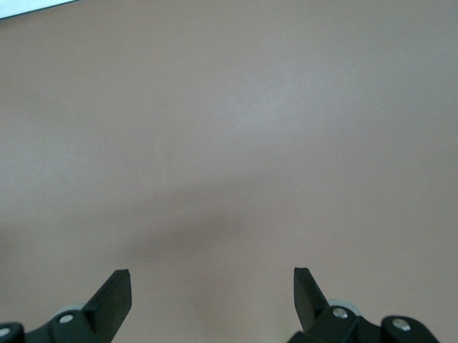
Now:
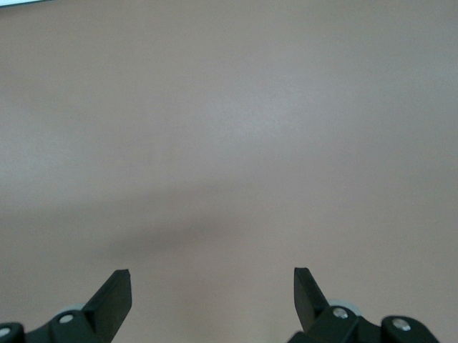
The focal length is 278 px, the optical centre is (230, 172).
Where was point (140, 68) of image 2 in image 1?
[134, 69]
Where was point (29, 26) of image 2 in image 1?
[25, 37]
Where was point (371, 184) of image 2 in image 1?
[376, 170]
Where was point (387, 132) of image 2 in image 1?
[389, 115]
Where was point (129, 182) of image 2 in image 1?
[131, 183]
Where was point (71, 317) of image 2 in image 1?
on the gripper
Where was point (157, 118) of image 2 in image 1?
[154, 118]
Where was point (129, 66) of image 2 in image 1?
[124, 67]
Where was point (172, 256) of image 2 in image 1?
[178, 253]
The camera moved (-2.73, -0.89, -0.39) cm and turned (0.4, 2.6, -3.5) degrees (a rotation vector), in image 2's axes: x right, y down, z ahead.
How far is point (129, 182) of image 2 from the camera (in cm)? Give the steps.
Same point in image 1: (131, 183)
Lens distortion: small
Without the rotation = (131, 183) rotated by (-0.4, -2.6, 3.5) degrees = (116, 179)
Shift in x = 116 - 129 = -13 px
Pixels from centre = 116 - 230 = -114 px
Depth = (focal length * move right - pixels from centre * move ahead) / shift = (278 * (-2.73) - (-114) * (-0.39)) / (-13) = (-758.94 - 44.46) / (-13) = -803.4 / (-13) = 61.8 cm
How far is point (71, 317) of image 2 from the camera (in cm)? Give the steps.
Same point in image 1: it moves with the camera, so can't triangulate
Depth ~ 10.5 cm
